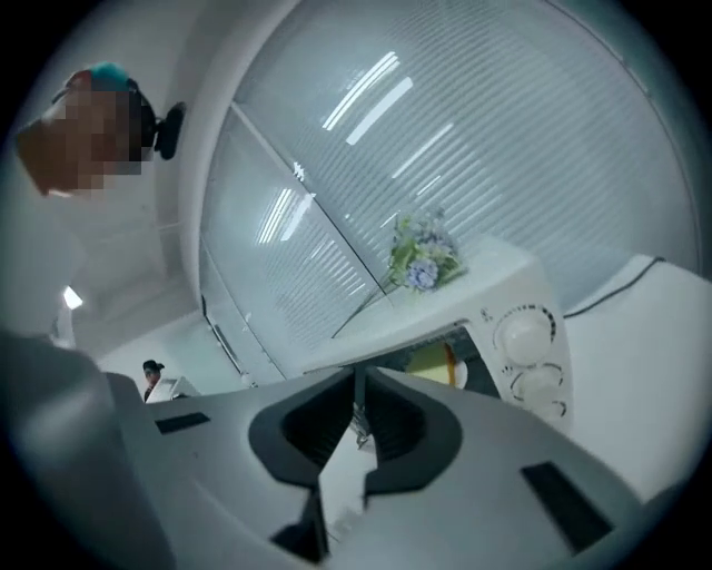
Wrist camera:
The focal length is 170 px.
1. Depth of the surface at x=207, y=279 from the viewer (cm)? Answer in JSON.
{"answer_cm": 145.5}
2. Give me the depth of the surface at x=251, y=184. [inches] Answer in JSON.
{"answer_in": 25.2}
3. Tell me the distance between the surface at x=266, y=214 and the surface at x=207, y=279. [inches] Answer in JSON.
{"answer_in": 58.3}
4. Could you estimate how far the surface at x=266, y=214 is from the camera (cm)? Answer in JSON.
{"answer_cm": 64.6}
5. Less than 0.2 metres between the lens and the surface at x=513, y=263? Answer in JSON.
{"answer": true}
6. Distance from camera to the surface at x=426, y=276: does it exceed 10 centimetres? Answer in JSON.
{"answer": true}
